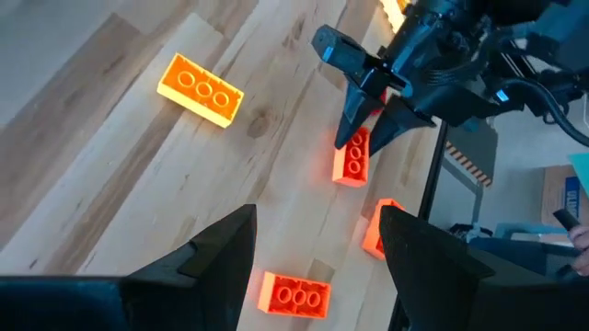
Q1. Please report the distance between the lens and the red block at [352, 157].
[a] 32.5 centimetres
[b] 63.2 centimetres
A1. a

Q2. Tell me whether the red block at [352, 157] is left or right of the end effector.
[a] left
[b] right
A2. b

